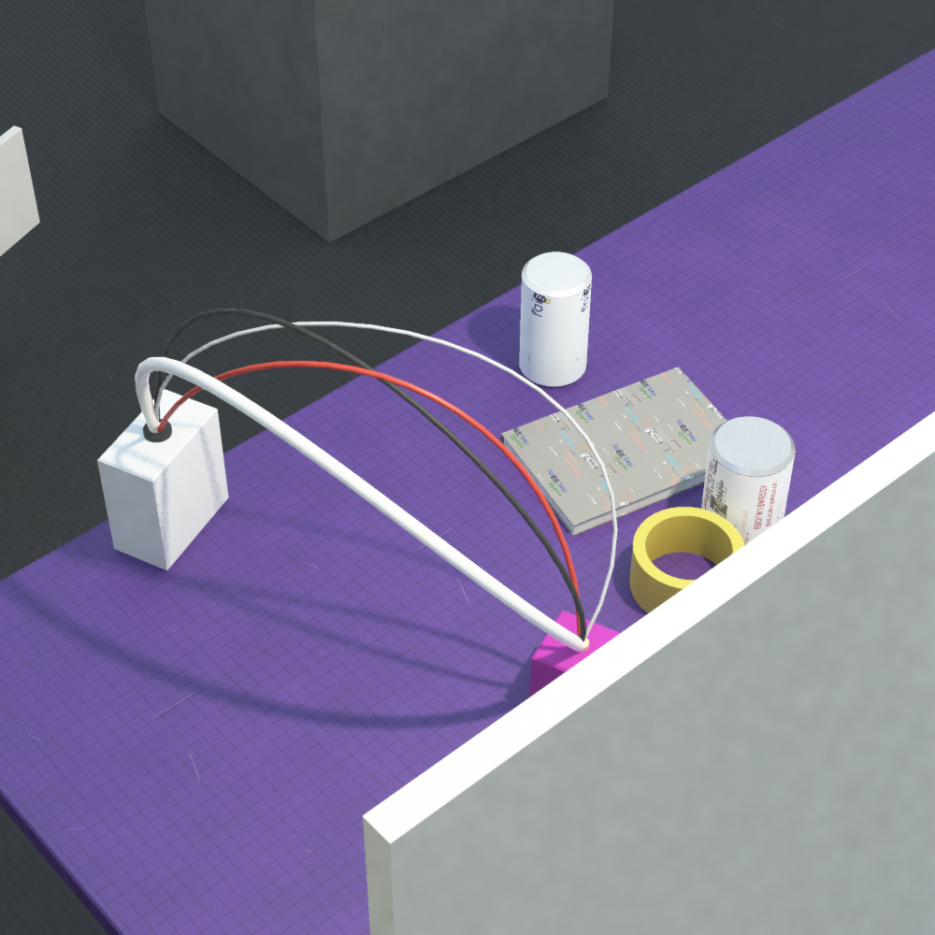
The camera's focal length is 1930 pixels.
The vector from the can @ (554,319) to the book @ (631,444) has a length of 0.14 m.
Going straight from the spot at (656,540) to the spot at (173,477) covers 0.43 m.
The can @ (554,319) sits 1.82 m from the camera.
The nearer to the camera, of the book @ (631,444) and the spot at (534,109), is the book @ (631,444).
The camera sees the spot at (716,422) at a depth of 1.83 m.
Judging by eye, the spot at (122,724) is 1.60 m from the camera.
The distance between the lens and the spot at (656,540) is 1.71 m.
